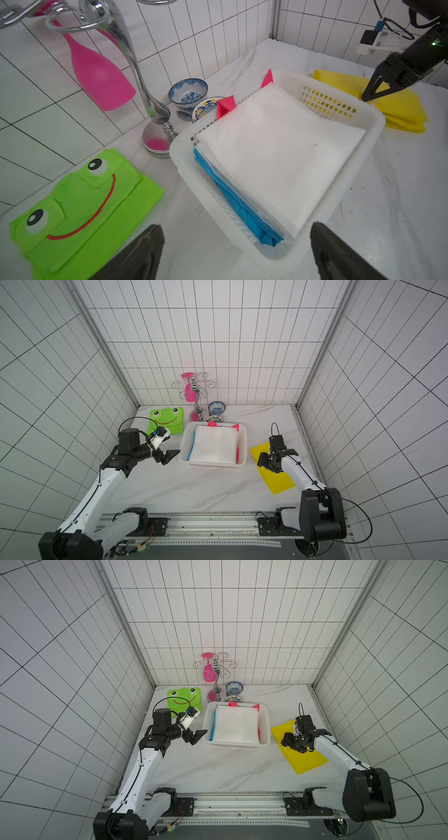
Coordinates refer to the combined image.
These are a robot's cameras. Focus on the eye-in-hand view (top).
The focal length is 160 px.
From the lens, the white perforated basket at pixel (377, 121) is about 29.2 cm away.
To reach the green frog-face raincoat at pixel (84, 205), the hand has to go left.
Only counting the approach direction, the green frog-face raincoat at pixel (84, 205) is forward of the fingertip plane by 16.6 cm.
